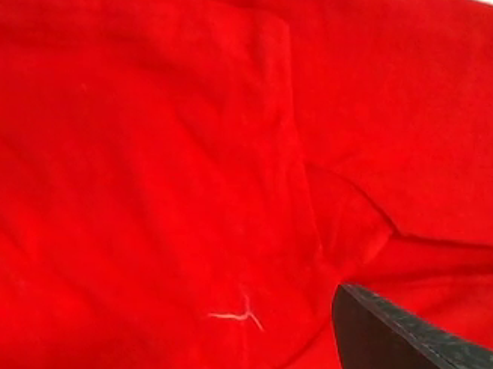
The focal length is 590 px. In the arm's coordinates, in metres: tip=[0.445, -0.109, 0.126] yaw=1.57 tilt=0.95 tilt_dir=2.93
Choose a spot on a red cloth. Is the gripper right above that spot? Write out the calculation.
Red cloth: at (150, 130)
Where the gripper would land: (98, 279)
Error right in the image ≈ 0.023 m
Error up in the image ≈ 0.064 m
Image right, in the arm's axes = (cos(yaw), sin(yaw)) = (cos(1.57), sin(1.57)) = (0.001, 1.000)
Image up, in the arm's axes = (-sin(yaw), cos(yaw)) = (-1.000, 0.001)
Move = error right × image right + error up × image up = 0.023 × (0.001, 1.000) + 0.064 × (-1.000, 0.001) = (-0.064, 0.023) m
Target = tip + move = (0.445, -0.109) + (-0.064, 0.023) = (0.381, -0.086) m
Length of the move = √((-0.064)² + 0.023²) = 0.068 m
Lined up (within 0.02 m)? 0.068 ≥ 0.02, so no
